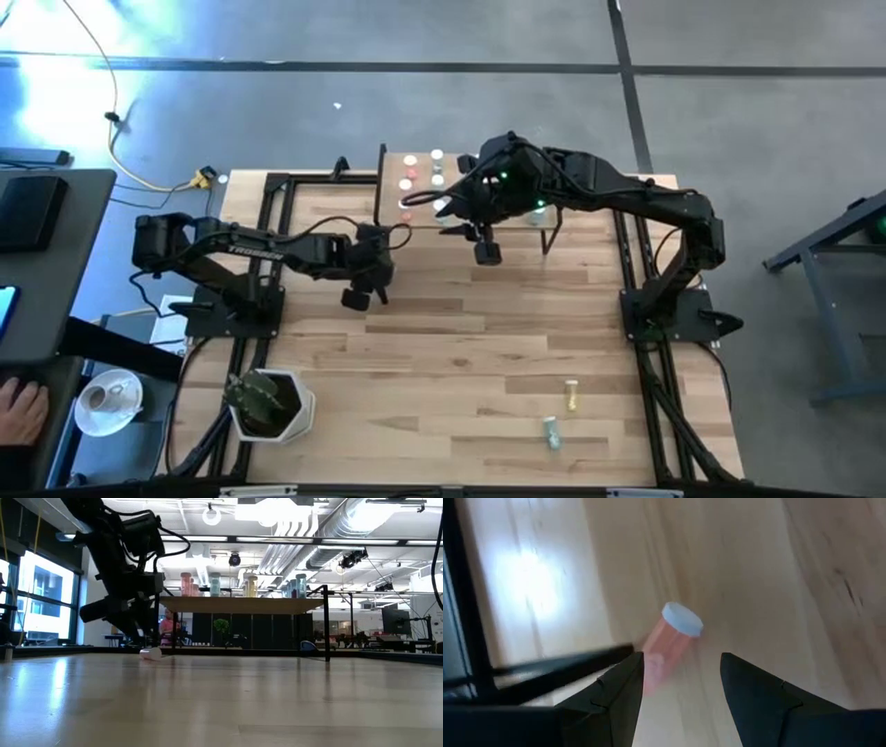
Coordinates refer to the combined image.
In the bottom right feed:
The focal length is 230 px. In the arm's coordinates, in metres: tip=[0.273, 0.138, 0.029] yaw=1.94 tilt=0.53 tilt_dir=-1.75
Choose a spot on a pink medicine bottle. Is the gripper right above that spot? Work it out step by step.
Pink medicine bottle: at (668, 642)
Going straight down, the gripper lands at: (709, 649)
Error right in the image ≈ -0.027 m
Error up in the image ≈ 0.003 m
Image right, in the arm's axes = (cos(yaw), sin(yaw)) = (cos(1.94), sin(1.94)) = (-0.361, 0.933)
Image up, in the arm's axes = (-sin(yaw), cos(yaw)) = (-0.933, -0.361)
Move = error right × image right + error up × image up = -0.027 × (-0.361, 0.933) + 0.003 × (-0.933, -0.361) = (0.007, -0.026) m
New position = tip + move = (0.273, 0.138) + (0.007, -0.026) = (0.280, 0.112) m
Distance to move = √(0.007² + (-0.026)²) = 0.027 m
Lined up (within 0.02 m)? 0.027 ≥ 0.02, so no
